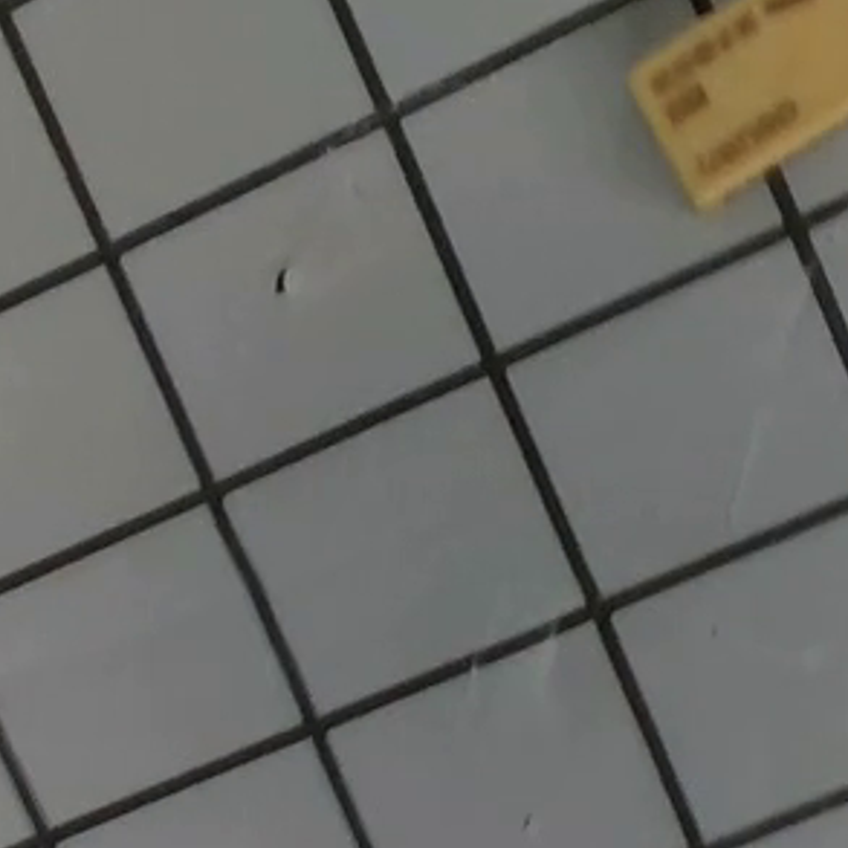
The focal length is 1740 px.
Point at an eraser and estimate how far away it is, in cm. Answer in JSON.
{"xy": [765, 79], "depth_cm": 26.5}
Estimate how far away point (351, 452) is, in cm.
28.7
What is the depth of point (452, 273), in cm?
28.3
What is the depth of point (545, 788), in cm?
28.6
